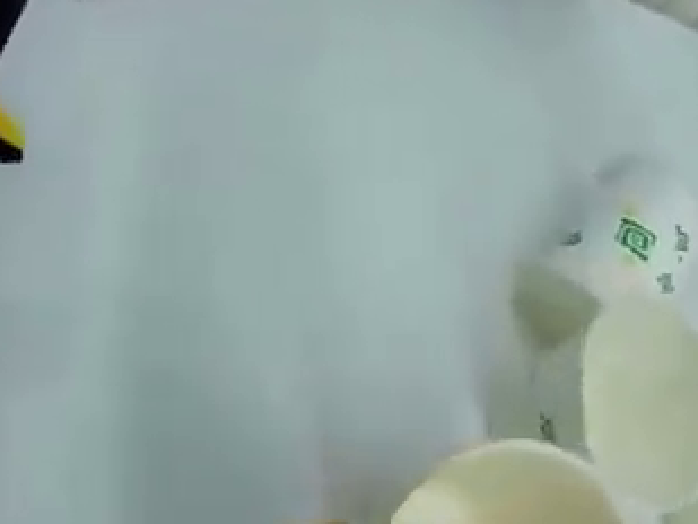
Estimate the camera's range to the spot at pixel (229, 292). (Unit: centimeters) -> The range from the camera to the spot at pixel (229, 292) is 20.1 centimeters.
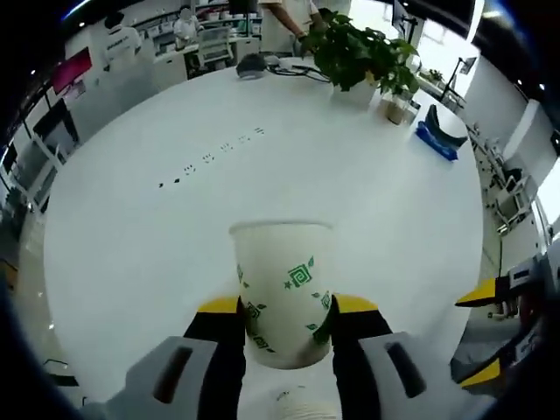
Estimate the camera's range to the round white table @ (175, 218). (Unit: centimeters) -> The range from the camera to the round white table @ (175, 218) is 26.2 centimeters.
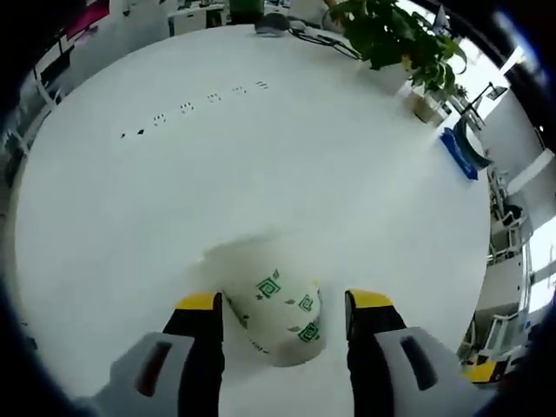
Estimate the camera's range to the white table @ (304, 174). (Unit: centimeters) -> The range from the camera to the white table @ (304, 174) is 20.8 centimeters.
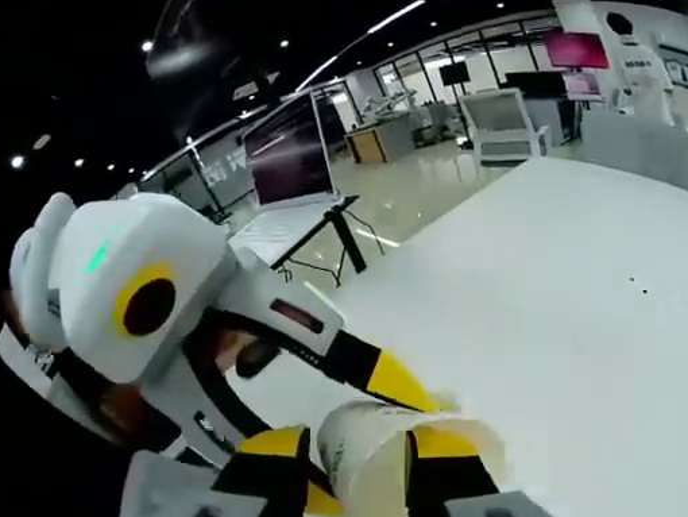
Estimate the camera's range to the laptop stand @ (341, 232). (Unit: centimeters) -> The range from the camera to the laptop stand @ (341, 232) is 78.4 centimeters.
